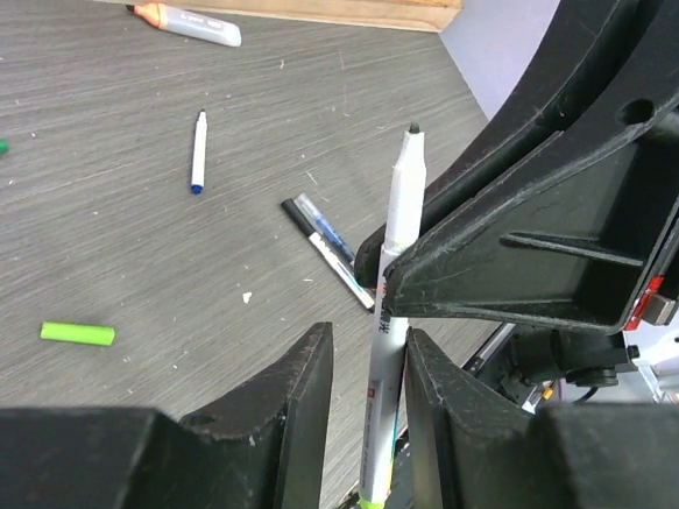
- If a flashlight at the blue pen at pixel x=304, y=203 were aimed straight at the white pen at pixel x=410, y=171, which way across the photo would its beam point, right or left?
- Right
- If the white pen at pixel x=410, y=171 were packed so it is in the same image column as the blue pen at pixel x=304, y=203, would that mean pushing it left?
- Yes
